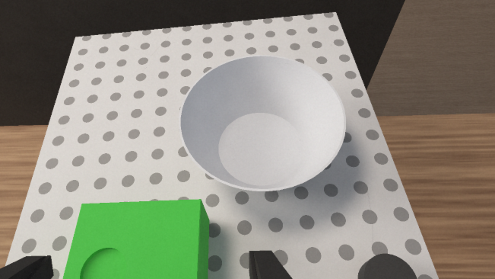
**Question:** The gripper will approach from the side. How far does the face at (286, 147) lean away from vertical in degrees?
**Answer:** 90

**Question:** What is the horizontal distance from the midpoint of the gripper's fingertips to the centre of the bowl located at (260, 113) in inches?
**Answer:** 5

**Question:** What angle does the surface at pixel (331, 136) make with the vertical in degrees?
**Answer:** 25

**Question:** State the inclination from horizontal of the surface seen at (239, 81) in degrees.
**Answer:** 64

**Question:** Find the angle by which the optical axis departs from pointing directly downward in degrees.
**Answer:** 32

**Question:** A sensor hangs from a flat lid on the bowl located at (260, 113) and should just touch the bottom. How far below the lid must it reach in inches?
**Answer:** 2

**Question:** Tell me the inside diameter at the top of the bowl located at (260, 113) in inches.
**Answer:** 4

